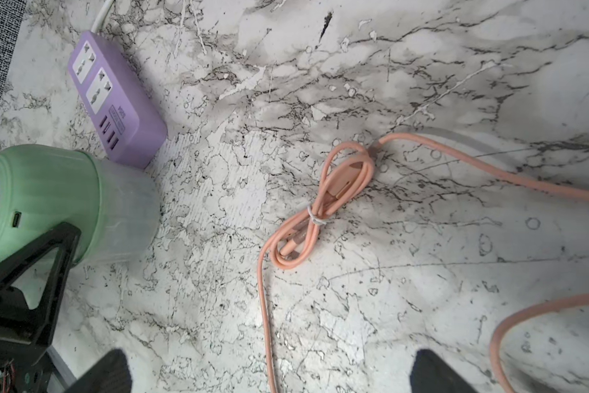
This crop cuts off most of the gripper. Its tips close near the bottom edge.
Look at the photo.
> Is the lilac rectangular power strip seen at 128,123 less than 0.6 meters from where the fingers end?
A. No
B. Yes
B.
